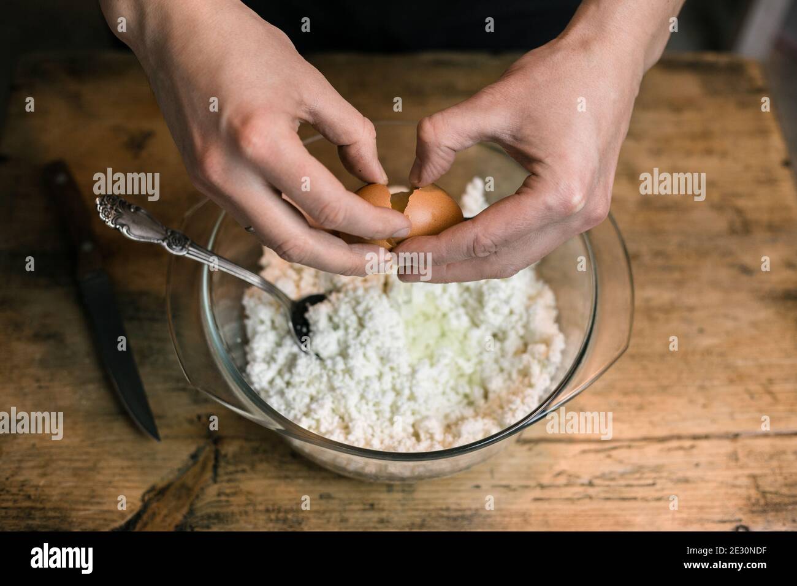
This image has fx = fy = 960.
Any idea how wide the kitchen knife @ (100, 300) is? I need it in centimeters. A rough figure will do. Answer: 2cm
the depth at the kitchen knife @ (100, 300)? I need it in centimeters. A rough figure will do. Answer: 62cm
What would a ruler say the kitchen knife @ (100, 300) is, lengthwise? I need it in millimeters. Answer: 190mm
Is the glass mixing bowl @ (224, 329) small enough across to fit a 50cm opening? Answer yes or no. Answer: yes
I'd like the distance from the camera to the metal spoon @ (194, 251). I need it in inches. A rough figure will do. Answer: 22in
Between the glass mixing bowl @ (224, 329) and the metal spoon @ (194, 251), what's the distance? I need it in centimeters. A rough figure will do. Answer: 6cm
